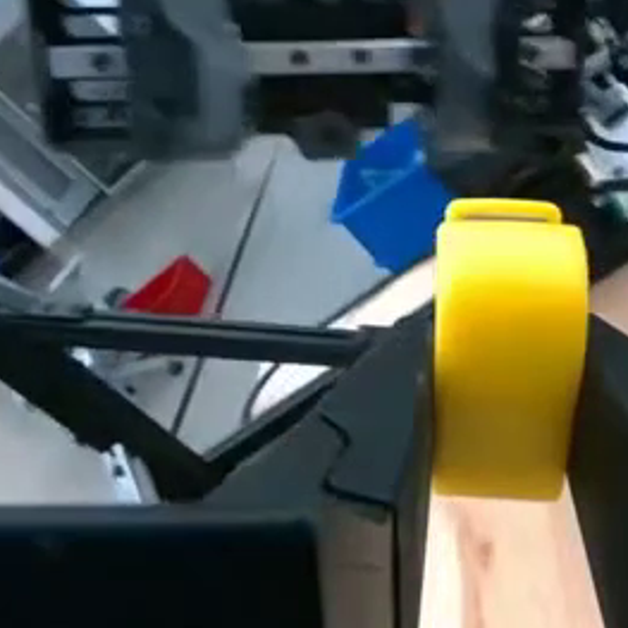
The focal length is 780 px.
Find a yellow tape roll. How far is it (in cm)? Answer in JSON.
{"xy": [512, 256], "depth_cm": 9.2}
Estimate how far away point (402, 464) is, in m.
0.065
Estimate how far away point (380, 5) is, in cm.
26.7
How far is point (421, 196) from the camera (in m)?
2.296
